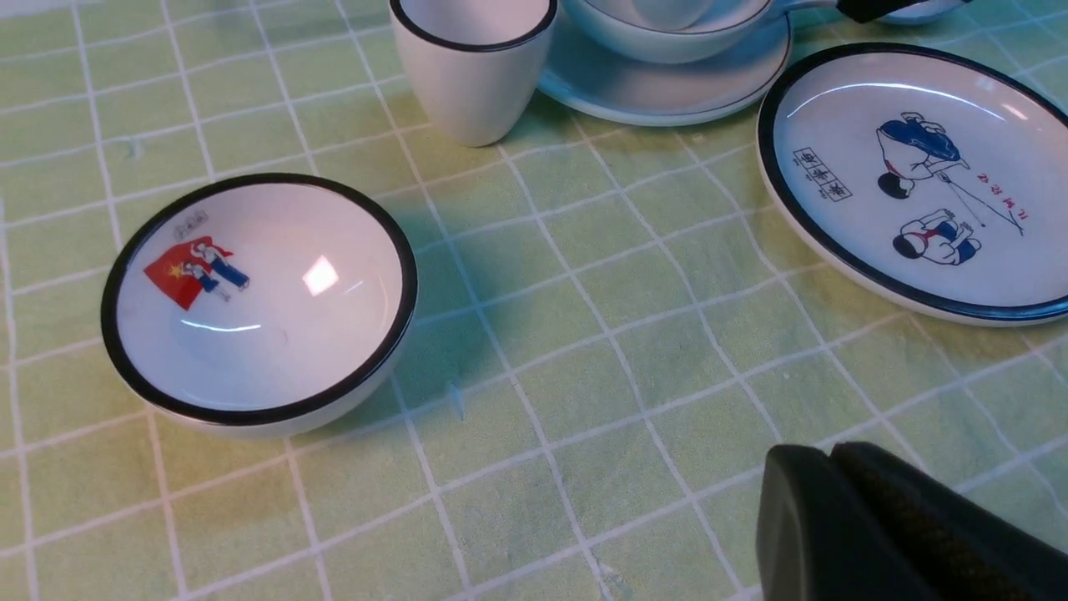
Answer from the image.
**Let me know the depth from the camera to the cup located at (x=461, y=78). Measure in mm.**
Approximately 337 millimetres.

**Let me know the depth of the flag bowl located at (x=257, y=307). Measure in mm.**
Approximately 321 millimetres.

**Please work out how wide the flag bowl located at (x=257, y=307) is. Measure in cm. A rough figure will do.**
Approximately 11 centimetres.

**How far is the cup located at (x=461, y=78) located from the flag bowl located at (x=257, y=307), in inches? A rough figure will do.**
Approximately 5 inches.

